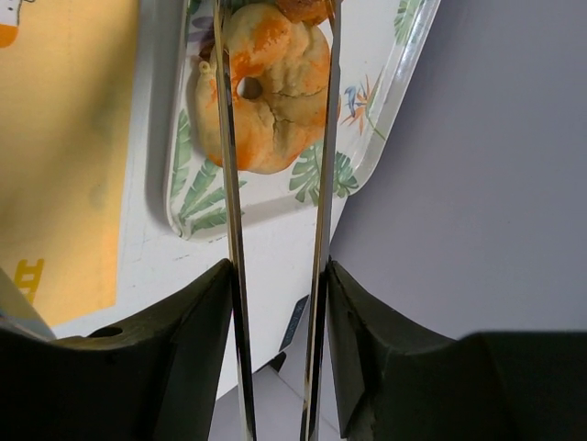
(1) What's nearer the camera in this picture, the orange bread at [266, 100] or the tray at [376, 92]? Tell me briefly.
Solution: The orange bread is the nearer one.
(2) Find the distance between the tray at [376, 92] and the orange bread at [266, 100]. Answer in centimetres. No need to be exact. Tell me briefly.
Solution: The distance is about 20 cm.
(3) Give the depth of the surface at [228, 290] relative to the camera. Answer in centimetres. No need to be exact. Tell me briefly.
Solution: Around 13 cm.
